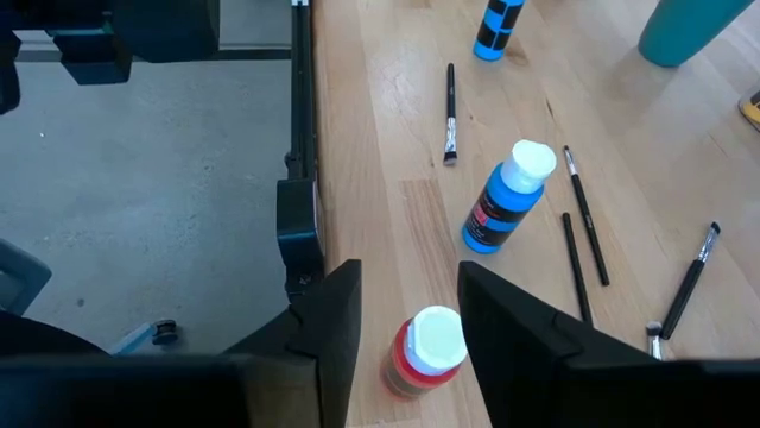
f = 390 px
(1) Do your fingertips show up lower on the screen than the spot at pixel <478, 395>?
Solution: no
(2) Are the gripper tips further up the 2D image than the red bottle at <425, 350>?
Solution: yes
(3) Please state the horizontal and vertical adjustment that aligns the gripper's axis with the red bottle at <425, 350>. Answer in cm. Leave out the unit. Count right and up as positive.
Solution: (0.9, -5.5)
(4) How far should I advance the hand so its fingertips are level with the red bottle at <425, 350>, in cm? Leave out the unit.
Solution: 3.5
